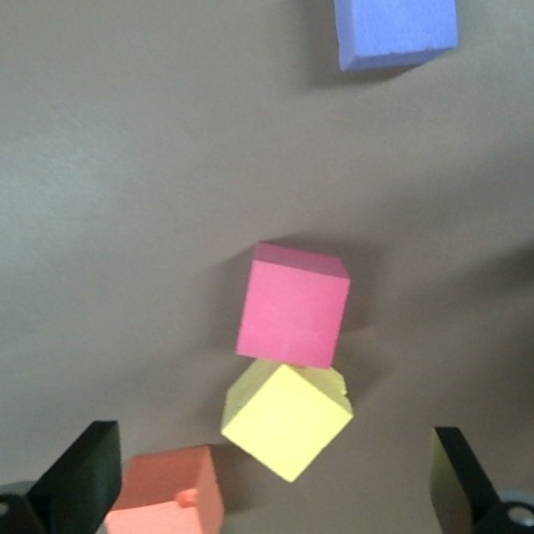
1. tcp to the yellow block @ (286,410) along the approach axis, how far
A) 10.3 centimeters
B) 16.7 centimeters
B) 16.7 centimeters
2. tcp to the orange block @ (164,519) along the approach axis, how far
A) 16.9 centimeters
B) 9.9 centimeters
A) 16.9 centimeters
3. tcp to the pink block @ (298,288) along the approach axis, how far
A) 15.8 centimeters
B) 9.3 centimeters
A) 15.8 centimeters
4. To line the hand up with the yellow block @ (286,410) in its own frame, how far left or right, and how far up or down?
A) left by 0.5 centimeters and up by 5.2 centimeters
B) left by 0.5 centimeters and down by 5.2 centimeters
B) left by 0.5 centimeters and down by 5.2 centimeters
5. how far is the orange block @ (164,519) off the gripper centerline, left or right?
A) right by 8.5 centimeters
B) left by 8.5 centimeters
B) left by 8.5 centimeters
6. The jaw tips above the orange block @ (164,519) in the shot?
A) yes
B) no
A) yes
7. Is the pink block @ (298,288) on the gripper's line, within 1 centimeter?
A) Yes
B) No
B) No
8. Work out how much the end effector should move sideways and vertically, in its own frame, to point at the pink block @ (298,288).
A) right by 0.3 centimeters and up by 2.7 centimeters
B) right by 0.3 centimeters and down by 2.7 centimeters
A) right by 0.3 centimeters and up by 2.7 centimeters
